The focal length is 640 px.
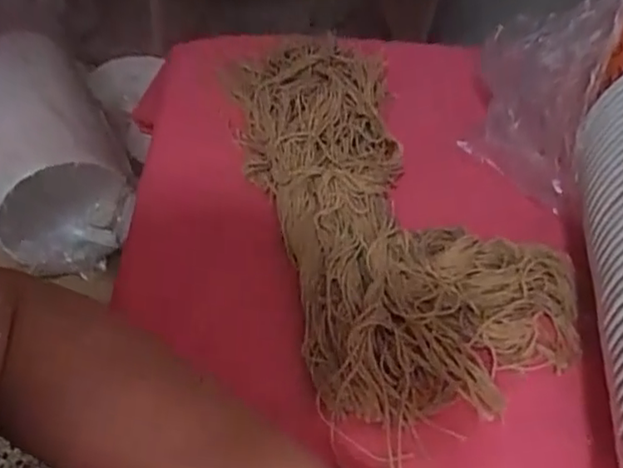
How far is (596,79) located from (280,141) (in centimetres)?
23.8

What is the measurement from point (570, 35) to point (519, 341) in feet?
0.90

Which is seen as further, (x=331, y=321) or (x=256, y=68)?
(x=256, y=68)

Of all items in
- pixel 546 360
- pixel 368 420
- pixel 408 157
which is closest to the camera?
pixel 368 420

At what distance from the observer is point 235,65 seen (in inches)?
23.46

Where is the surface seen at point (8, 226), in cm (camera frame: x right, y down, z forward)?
(-34.8, -0.8, 71.9)

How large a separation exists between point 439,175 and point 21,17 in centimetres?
65.1

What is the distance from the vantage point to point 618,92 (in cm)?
45.0

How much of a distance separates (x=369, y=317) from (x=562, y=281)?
151 mm

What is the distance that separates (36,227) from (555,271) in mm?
558

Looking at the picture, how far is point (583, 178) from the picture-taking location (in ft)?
1.53

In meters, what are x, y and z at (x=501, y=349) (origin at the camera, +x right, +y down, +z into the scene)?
(0.120, 0.073, 0.409)

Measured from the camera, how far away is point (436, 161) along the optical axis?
847 millimetres

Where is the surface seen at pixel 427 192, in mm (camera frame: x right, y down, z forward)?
(162, -57, 898)

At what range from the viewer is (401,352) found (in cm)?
39.1

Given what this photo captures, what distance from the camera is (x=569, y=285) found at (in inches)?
17.80

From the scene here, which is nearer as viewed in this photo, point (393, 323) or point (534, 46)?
point (393, 323)

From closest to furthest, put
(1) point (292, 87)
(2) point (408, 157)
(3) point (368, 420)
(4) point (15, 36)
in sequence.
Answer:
(3) point (368, 420) → (1) point (292, 87) → (2) point (408, 157) → (4) point (15, 36)

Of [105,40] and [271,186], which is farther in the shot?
[105,40]

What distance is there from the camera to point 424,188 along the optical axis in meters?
0.89

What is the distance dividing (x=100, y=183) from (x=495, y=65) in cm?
45.1

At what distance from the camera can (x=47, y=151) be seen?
2.790 ft

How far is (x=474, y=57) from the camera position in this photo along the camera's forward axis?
0.65 metres
